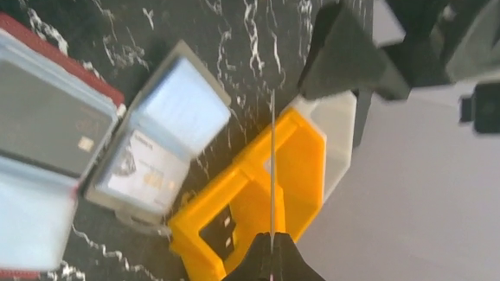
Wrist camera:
Seen from the wrist camera, is moving the white VIP card at pixel 148,172 toward the black VIP card at pixel 25,122 a move to the right or to the left?
Answer:
left
With respect to the picture, does the white VIP card at pixel 148,172 head down or up to reach the black VIP card at pixel 25,122?
Answer:
up
in terms of distance from the camera, is the white VIP card at pixel 148,172 farther or closer than the black VIP card at pixel 25,122?
Answer:
farther
Quick one: the white VIP card at pixel 148,172 wider than 140 mm?
Answer:
nope
